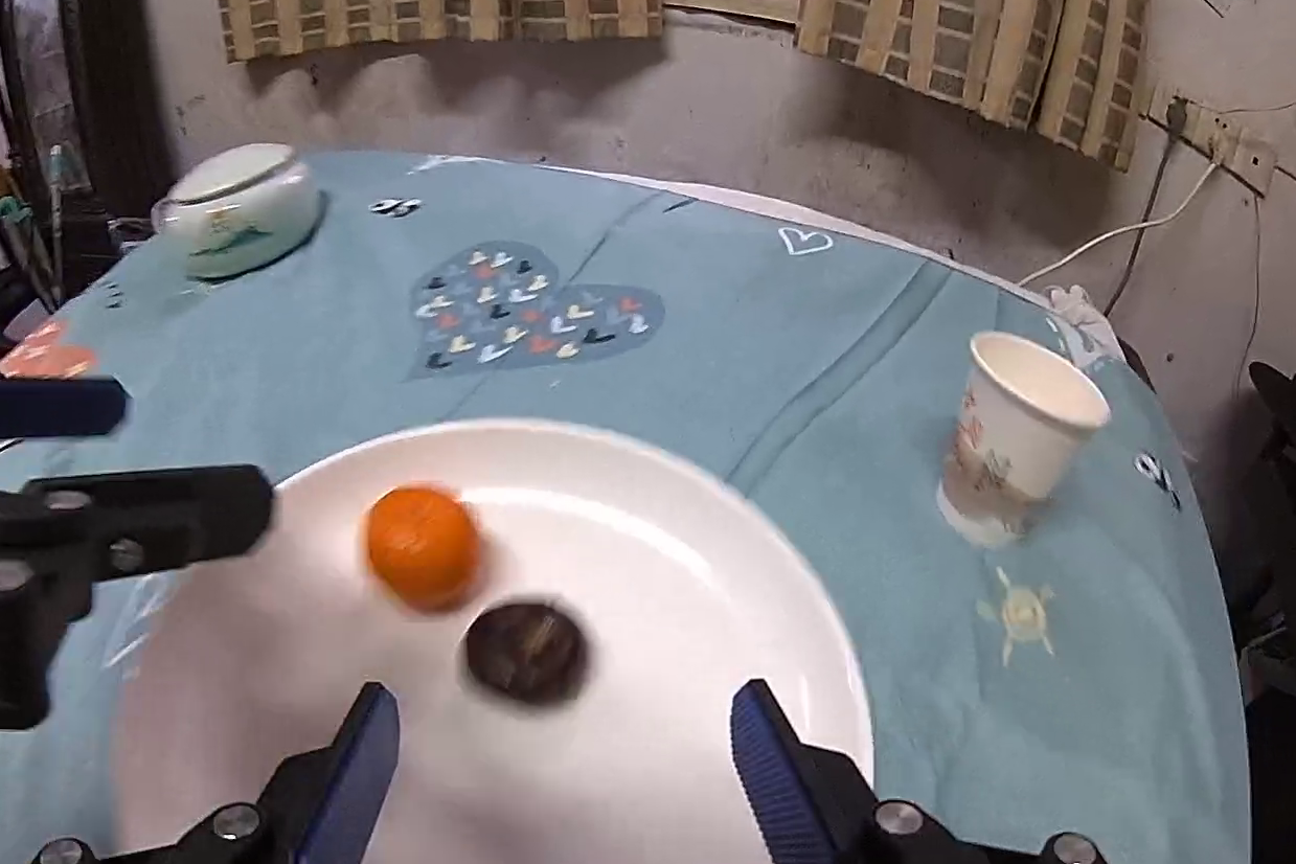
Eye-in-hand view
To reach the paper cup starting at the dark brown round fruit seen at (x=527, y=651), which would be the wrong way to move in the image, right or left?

left

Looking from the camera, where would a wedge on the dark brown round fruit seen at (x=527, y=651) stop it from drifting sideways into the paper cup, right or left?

right

